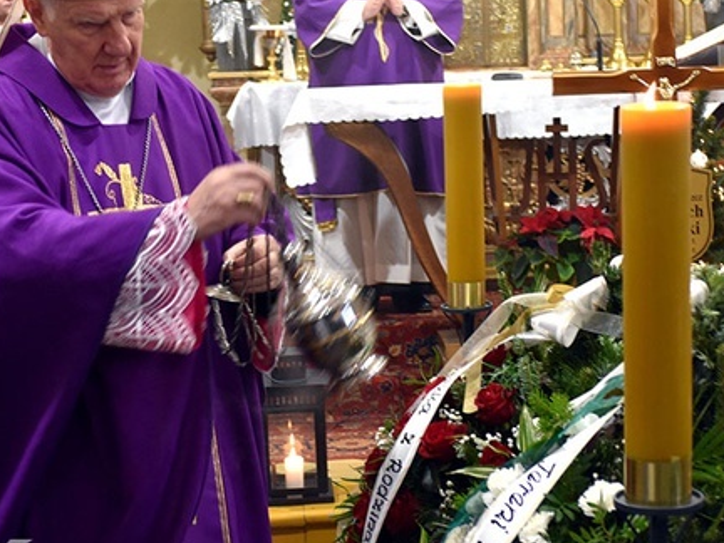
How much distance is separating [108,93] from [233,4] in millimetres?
6689

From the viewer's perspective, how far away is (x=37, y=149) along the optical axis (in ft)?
7.77

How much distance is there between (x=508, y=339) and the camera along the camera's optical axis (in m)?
2.36

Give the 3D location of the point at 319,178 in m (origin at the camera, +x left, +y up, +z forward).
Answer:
(0.21, 0.47, 7.30)

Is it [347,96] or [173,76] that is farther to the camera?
[347,96]

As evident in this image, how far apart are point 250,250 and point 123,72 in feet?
1.24

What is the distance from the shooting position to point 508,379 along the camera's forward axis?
7.73 feet

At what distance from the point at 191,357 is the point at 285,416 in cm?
174

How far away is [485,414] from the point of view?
2.25 m

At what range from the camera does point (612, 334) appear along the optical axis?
2.14 m

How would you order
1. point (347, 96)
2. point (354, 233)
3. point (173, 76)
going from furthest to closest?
point (354, 233), point (347, 96), point (173, 76)

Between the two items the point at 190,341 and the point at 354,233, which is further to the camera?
the point at 354,233

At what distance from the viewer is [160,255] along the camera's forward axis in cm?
218

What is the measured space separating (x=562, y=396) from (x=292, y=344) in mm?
483

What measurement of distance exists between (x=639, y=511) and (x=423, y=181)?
19.0 ft

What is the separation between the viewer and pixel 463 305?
2251 mm

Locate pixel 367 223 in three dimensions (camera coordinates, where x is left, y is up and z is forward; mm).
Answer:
(-31, 248, 7580)

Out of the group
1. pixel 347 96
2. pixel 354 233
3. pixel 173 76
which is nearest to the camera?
pixel 173 76

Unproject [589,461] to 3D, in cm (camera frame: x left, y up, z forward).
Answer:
(-30, -25, 193)

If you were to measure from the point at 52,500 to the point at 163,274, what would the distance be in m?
0.43

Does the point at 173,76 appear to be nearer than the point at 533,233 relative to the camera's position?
Yes

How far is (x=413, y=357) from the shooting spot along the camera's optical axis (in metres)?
6.28

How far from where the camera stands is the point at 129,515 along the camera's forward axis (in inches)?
90.2
